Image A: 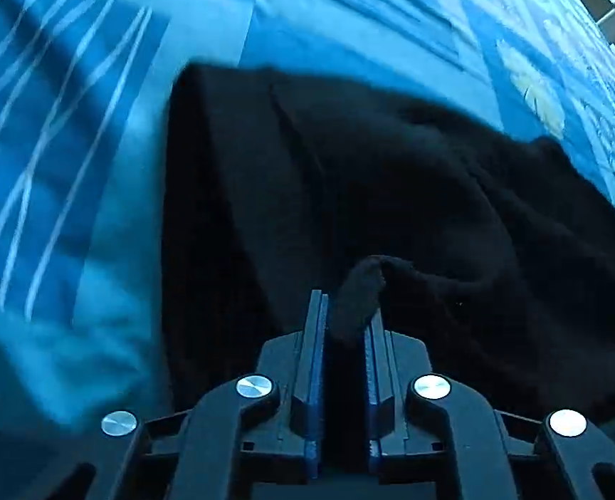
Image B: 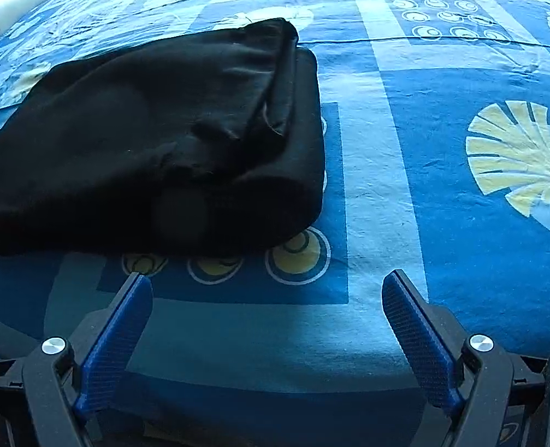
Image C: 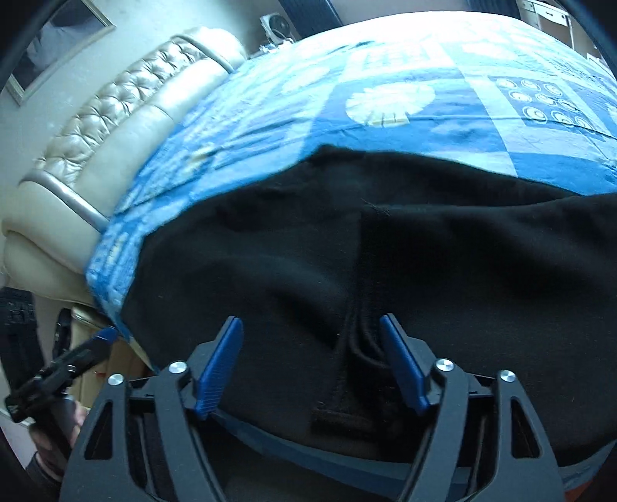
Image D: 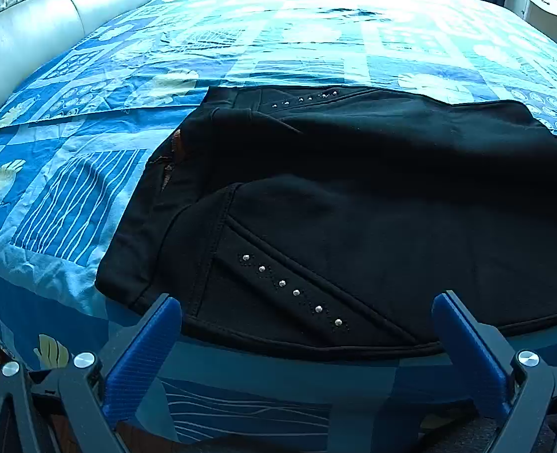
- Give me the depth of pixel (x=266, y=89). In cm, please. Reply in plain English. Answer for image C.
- 51.7 centimetres or so.
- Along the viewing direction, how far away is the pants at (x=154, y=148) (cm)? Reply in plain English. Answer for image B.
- About 16.7 centimetres.
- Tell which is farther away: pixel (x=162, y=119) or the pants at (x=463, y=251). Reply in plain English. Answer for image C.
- It's pixel (x=162, y=119).
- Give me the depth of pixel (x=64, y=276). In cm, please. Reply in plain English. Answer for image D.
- Its depth is about 23.1 centimetres.
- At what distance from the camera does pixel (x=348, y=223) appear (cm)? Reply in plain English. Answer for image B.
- Maybe 18.1 centimetres.
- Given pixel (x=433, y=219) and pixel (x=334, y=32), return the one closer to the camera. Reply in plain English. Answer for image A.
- Pixel (x=433, y=219), it seems.
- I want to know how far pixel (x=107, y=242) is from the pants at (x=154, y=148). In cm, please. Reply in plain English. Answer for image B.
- Looks like 6.4 centimetres.
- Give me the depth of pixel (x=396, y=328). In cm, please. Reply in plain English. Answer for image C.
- Roughly 9.2 centimetres from the viewpoint.
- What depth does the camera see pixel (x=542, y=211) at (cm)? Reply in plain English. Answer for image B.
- 15.8 centimetres or so.
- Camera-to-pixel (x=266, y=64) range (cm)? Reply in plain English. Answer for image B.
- The depth is 19.8 centimetres.
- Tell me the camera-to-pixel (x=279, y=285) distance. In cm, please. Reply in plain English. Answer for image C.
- 15.4 centimetres.
